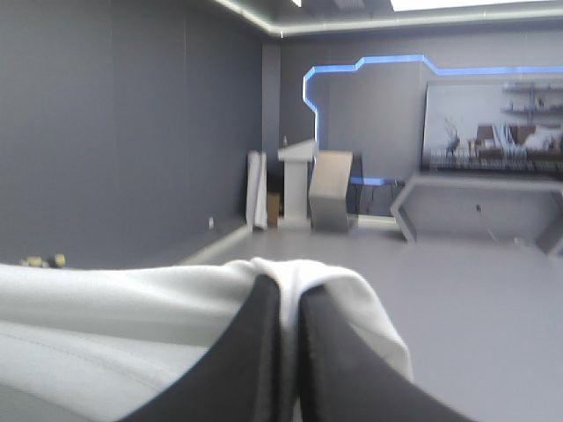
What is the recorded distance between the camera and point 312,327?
8.9 cm

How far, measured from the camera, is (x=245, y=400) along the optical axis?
6.4cm

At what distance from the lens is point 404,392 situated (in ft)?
0.218

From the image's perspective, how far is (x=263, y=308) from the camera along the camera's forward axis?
0.097 meters

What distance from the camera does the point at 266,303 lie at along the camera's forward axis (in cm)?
9.9

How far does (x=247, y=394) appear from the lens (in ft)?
0.216

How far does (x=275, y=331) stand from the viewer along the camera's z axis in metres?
0.092

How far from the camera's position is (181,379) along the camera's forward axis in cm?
7.1

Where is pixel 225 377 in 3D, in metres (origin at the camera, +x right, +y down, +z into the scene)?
(-0.009, 0.031, 0.071)

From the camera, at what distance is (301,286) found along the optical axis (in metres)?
0.108

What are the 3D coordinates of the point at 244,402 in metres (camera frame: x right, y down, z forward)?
(-0.005, 0.031, 0.064)

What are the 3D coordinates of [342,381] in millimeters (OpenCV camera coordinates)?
(10, 30, 70)
